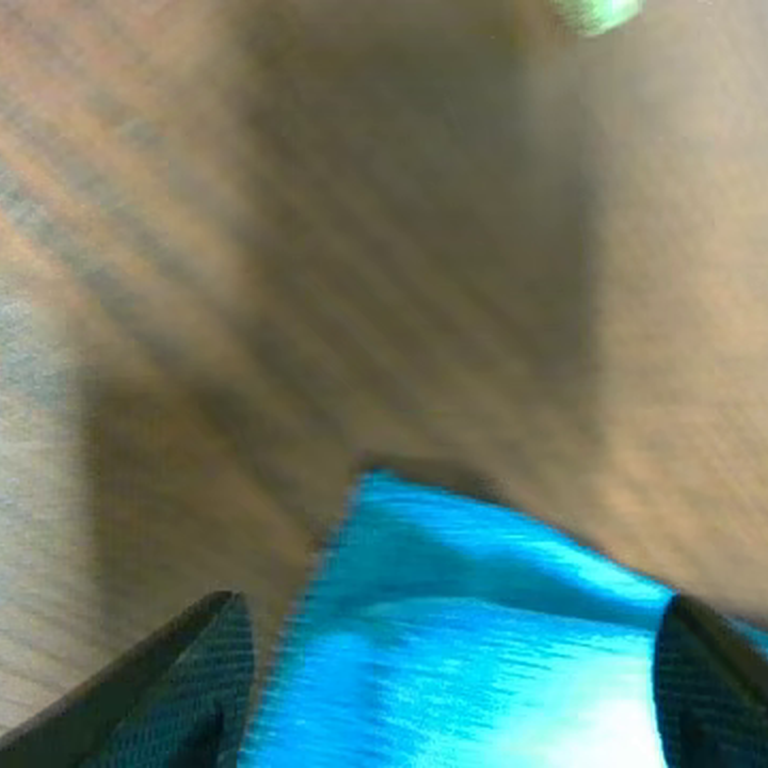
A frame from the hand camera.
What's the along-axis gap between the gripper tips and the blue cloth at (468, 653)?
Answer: I'd say 5.0 cm.
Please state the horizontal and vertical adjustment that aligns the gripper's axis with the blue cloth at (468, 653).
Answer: Go 0.6 cm to the right and 5.8 cm down.
